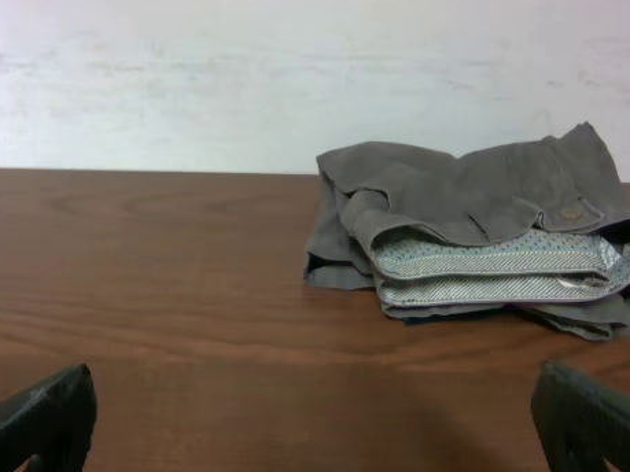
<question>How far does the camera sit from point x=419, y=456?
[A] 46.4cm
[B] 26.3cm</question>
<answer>[B]</answer>
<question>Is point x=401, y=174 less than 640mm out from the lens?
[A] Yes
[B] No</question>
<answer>[A]</answer>
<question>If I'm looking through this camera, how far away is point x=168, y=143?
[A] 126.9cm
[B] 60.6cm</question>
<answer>[B]</answer>
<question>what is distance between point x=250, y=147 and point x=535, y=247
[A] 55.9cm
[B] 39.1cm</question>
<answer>[B]</answer>
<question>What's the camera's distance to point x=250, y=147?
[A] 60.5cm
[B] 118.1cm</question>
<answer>[A]</answer>
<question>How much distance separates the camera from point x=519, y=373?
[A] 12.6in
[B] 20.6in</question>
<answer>[A]</answer>
